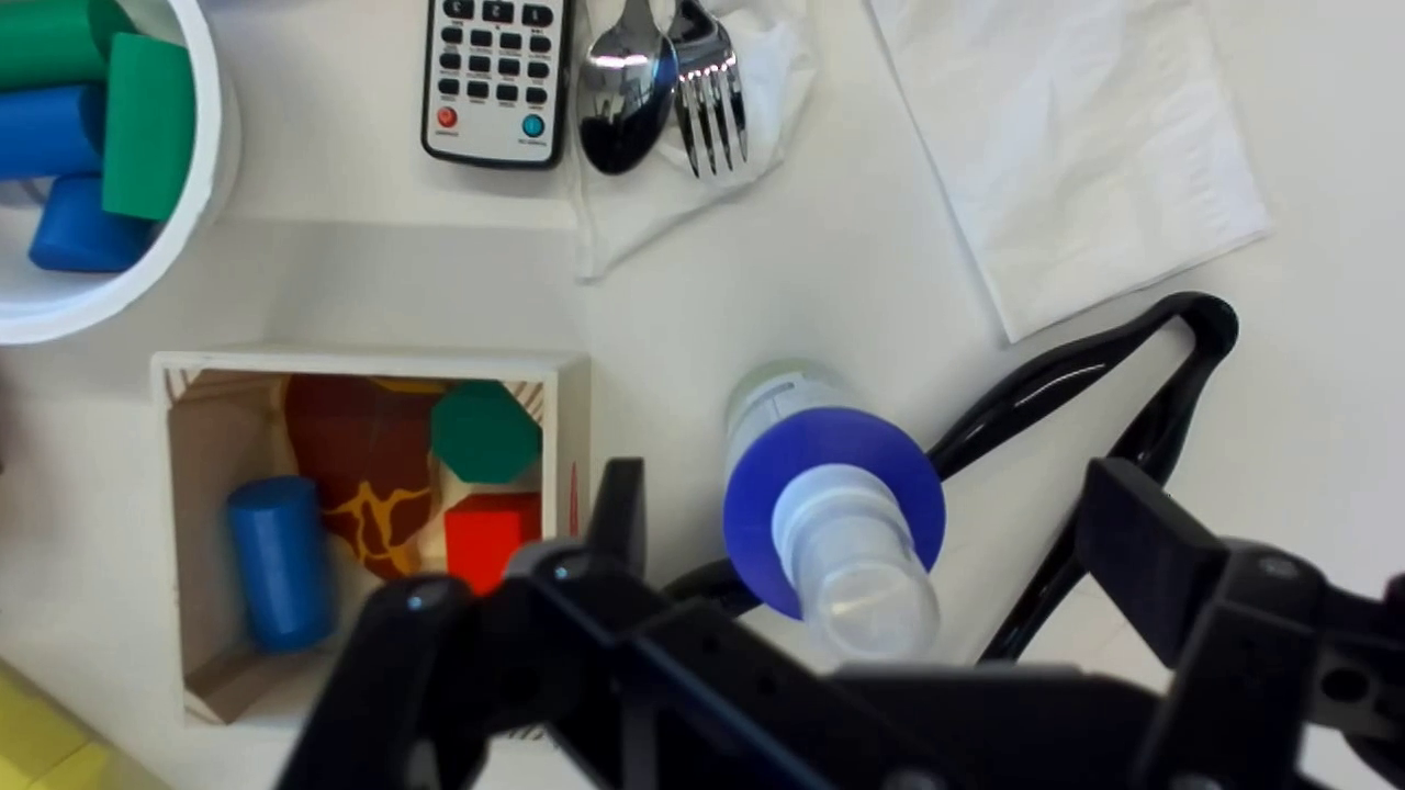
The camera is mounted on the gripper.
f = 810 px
[request] With only the camera's flash lighting them and equally reflective surfaces, which should I tell someone will look brighter, the bottle at (x=831, y=506) or the blue cylinder at (x=276, y=517)?
Options: the bottle | the blue cylinder
[reply] the bottle
[request] If a hook dragged the blue cylinder at (x=276, y=517) horizontally until it reached the nearer side edge of the picture, would it move left or right?
Options: left | right
[reply] left
[request] With two side-by-side cameras at this spot, which would have the bigger pixel offset between views: the red block at (x=495, y=519) or the bottle at (x=831, y=506)?
Options: the bottle | the red block
[reply] the bottle
[request] Which piece, left or right, would the bottle at (x=831, y=506) land in if the picture were sliced top to bottom at a point between the bottle at (x=831, y=506) and the blue cylinder at (x=276, y=517)?
Options: right | left
[reply] right
